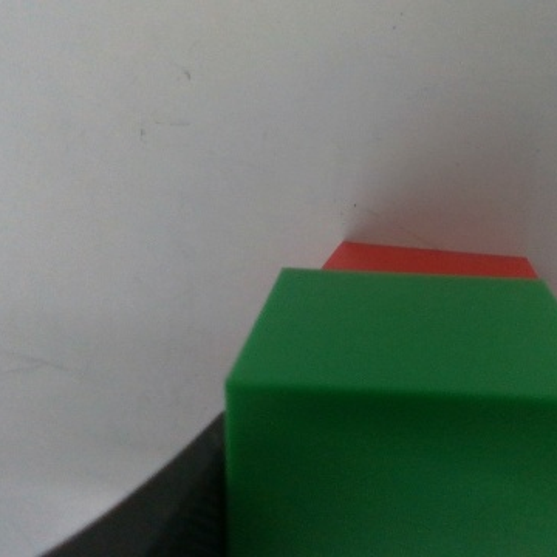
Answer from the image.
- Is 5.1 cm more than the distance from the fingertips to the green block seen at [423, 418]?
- yes
